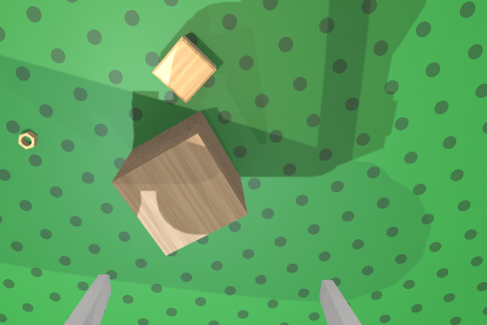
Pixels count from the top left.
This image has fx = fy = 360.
The distance from the gripper fingertips to the block at (x=185, y=69) is what? Reply in plain English.
That's about 0.110 meters.

lateral/vertical alignment correction for the cube at (x=181, y=184)
Reply in plain English.
Correction is 0.018 meters to the left and 0.030 meters up.

Please say whether the nut lies to the right of the robot's hand. Yes or no?
no

For this image, determine the depth of the nut. Reply in plain English.
Approximately 0.226 meters.

